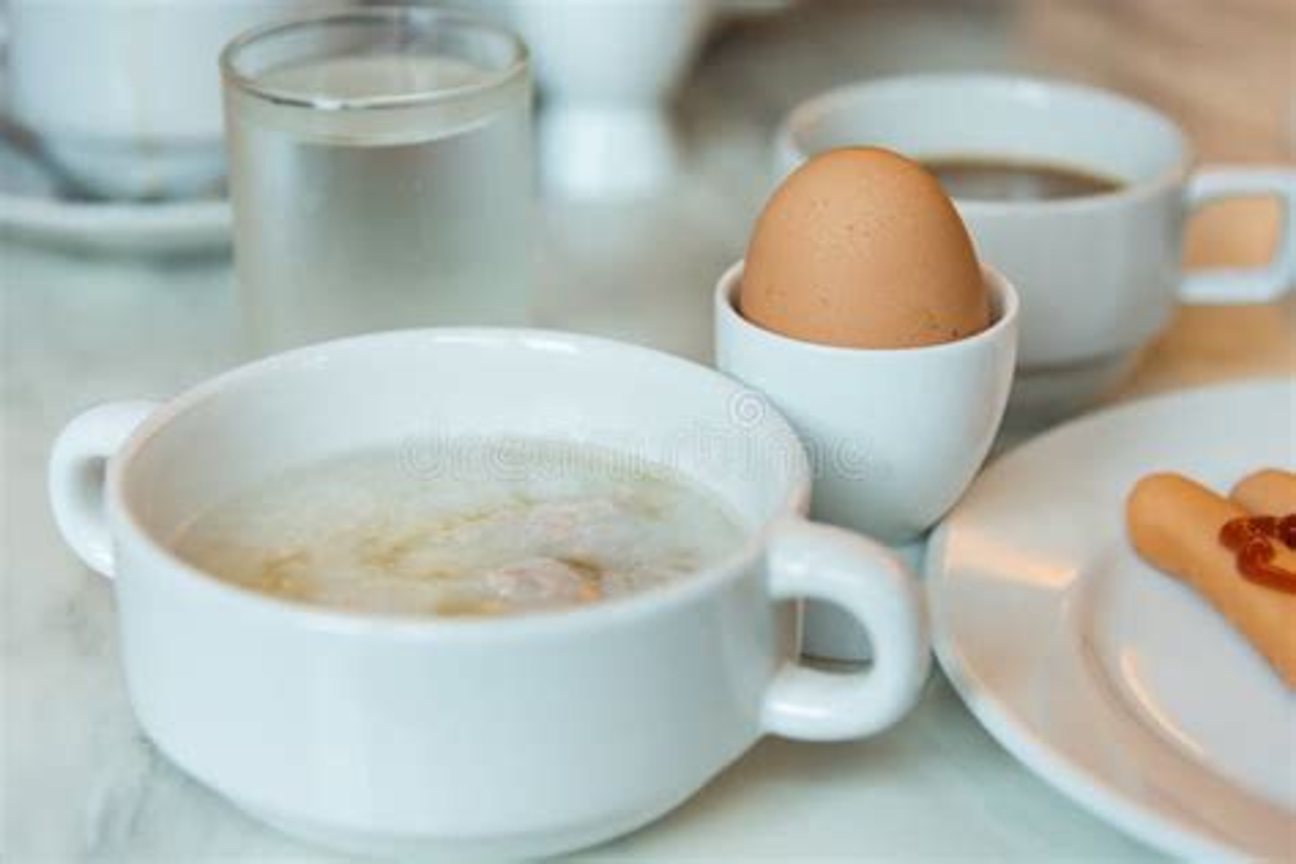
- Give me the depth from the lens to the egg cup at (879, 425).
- 549 mm
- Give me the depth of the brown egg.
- 547 mm
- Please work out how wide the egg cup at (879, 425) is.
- 57 mm
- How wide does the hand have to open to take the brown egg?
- 42 mm
